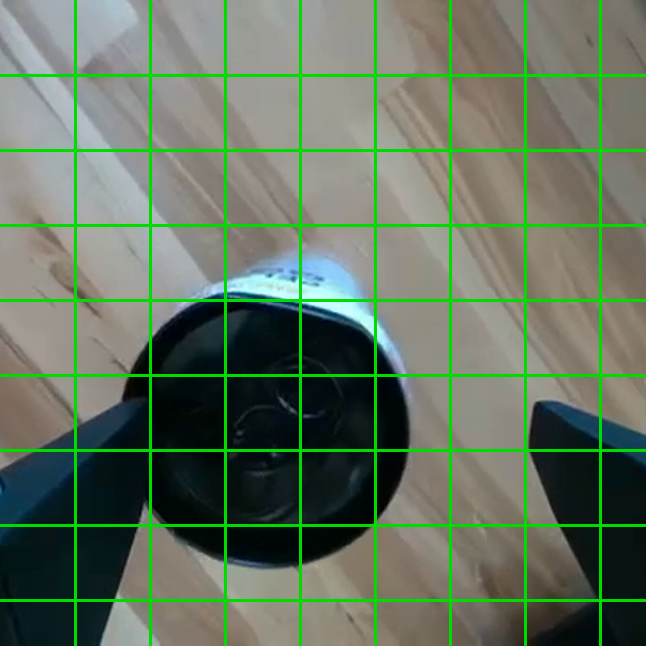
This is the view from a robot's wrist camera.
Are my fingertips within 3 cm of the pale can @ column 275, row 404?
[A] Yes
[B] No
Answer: [A]
